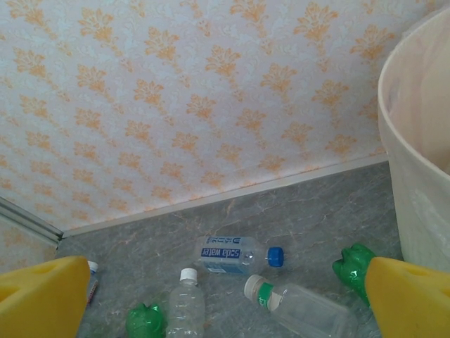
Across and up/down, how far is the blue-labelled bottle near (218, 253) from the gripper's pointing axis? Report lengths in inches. left 0.7 and down 10.8
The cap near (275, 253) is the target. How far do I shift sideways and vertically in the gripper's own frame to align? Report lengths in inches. right 3.1 and down 10.0
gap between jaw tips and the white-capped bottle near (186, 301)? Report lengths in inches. 16.4
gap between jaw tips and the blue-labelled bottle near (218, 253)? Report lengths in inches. 16.0
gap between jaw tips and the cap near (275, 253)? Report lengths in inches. 15.1
